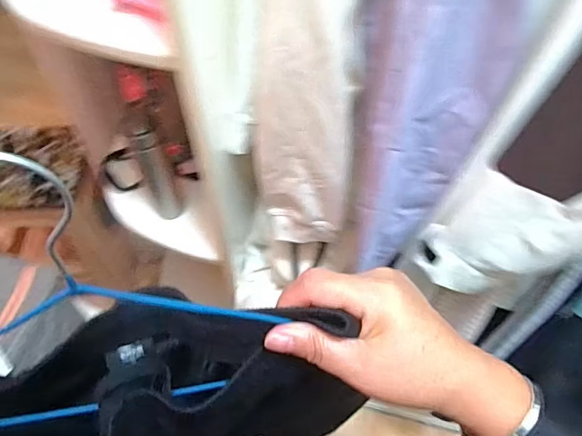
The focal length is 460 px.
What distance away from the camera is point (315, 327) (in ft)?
0.863

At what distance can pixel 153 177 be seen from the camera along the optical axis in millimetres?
839

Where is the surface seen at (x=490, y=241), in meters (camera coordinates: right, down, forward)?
(0.230, 0.028, 0.534)

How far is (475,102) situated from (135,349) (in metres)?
0.383

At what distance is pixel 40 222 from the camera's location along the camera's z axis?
4.654 ft

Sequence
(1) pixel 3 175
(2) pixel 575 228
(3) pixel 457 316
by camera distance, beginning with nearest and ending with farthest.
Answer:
(2) pixel 575 228, (3) pixel 457 316, (1) pixel 3 175

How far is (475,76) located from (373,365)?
0.977ft

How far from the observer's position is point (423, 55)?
40.7 cm

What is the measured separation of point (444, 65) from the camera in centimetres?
41.6

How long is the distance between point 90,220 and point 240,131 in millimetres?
813

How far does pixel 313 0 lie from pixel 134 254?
1.222 m

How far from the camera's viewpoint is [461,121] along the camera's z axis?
1.542 ft

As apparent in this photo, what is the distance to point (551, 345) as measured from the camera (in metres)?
0.716

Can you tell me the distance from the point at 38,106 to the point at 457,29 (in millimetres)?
1745

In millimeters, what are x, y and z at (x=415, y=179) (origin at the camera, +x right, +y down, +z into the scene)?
(143, -44, 530)

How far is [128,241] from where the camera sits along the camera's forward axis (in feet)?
4.696

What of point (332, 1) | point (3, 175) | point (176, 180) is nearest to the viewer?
point (332, 1)

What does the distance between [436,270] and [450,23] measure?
0.317m

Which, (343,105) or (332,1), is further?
(343,105)

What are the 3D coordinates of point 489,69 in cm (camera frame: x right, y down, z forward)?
(17.8, -13.3, 41.7)

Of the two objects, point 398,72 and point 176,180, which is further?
point 176,180

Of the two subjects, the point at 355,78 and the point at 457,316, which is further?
the point at 457,316

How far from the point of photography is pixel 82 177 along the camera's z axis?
1.149 m
